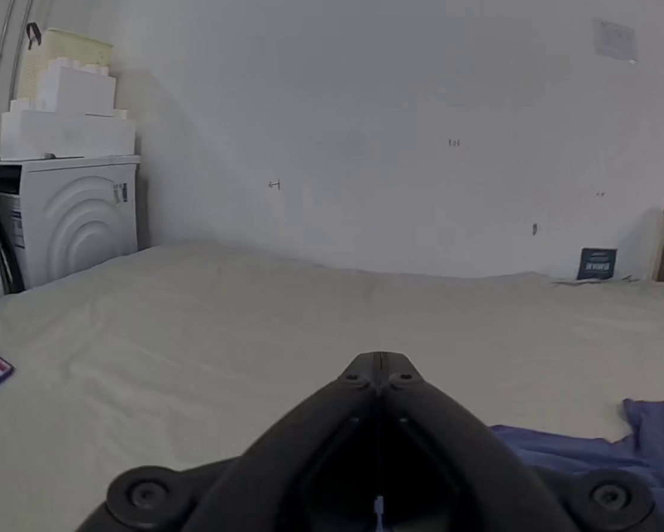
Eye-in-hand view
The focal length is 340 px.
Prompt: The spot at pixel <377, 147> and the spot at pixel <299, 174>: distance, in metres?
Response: 0.305 m

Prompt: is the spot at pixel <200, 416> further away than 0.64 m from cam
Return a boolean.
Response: false

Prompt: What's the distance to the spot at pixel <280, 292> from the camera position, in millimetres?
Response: 928 mm

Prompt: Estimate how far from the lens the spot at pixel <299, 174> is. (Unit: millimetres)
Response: 1212 mm

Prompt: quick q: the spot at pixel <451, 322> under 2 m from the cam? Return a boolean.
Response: true

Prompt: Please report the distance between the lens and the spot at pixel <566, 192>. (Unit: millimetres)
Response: 1024 mm

